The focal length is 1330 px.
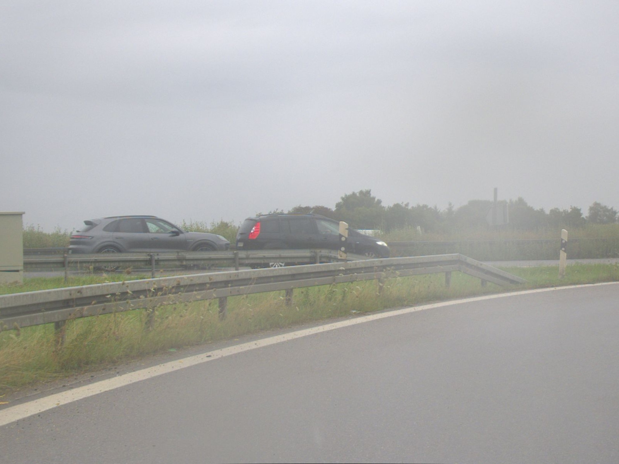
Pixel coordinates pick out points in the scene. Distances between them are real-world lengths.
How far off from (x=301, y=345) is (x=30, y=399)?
4.89 metres

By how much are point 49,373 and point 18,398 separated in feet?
3.44

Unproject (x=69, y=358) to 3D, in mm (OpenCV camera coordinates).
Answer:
(-2150, 1126, 11909)

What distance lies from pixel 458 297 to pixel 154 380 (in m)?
11.7

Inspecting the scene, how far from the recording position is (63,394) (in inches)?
412

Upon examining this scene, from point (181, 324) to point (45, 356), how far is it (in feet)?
10.3

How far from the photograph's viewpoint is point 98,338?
12212 mm

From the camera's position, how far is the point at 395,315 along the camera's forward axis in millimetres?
18668

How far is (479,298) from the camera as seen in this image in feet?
73.6

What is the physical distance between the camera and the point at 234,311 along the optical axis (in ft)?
54.5

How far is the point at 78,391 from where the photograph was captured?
34.9 ft

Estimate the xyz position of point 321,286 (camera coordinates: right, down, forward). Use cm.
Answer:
(17, 76, 1871)

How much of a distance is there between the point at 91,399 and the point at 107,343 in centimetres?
195

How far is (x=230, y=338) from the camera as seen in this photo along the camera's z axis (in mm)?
15088

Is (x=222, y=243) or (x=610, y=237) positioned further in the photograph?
(x=610, y=237)

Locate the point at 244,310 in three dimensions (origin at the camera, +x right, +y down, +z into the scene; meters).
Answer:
(-0.89, 1.06, 18.11)

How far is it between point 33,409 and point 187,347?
4355 millimetres

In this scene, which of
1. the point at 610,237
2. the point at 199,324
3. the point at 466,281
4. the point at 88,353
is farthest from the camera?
the point at 610,237

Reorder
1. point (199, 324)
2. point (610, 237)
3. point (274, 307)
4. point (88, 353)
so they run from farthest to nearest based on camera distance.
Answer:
point (610, 237) → point (274, 307) → point (199, 324) → point (88, 353)

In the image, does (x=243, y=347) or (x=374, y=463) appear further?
(x=243, y=347)

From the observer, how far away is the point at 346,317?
60.4 ft

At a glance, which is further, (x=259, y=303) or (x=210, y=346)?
(x=259, y=303)

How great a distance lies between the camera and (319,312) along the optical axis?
723 inches
